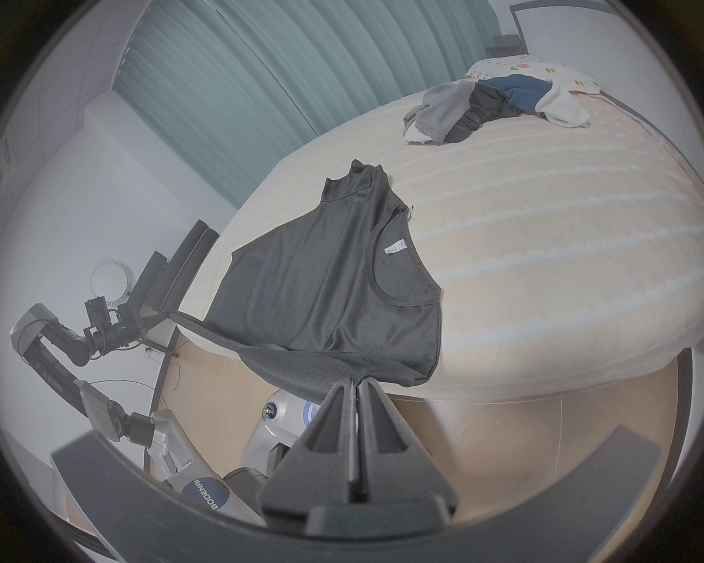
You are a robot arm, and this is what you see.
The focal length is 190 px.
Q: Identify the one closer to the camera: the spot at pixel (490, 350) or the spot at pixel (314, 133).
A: That's the spot at pixel (490, 350).
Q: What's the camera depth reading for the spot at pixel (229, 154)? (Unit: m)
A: Somewhere near 1.61 metres.
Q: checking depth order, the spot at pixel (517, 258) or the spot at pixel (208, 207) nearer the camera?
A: That's the spot at pixel (517, 258).
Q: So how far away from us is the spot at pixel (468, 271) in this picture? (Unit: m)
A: I'd estimate 0.20 metres.
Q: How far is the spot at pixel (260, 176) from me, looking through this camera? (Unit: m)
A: Around 1.87 metres.
